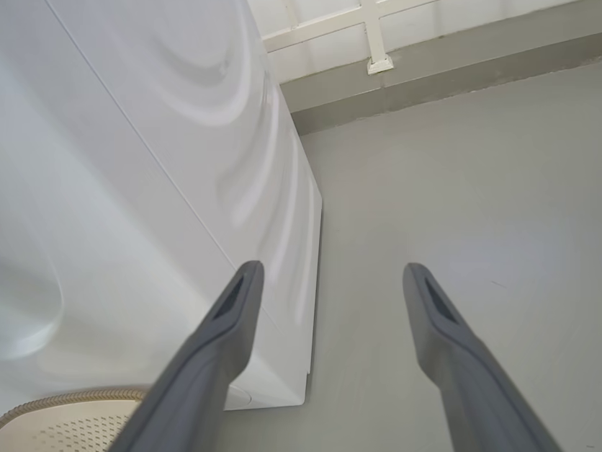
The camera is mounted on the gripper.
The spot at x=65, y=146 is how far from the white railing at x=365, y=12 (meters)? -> They're about 0.726 meters apart.
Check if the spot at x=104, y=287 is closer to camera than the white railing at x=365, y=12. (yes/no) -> yes
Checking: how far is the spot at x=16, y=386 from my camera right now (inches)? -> It's 15.3 inches away.
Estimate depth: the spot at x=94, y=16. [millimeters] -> It's 192 millimeters away.
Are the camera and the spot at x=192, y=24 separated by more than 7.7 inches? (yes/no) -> yes
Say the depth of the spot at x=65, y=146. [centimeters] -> The depth is 17.3 centimeters.
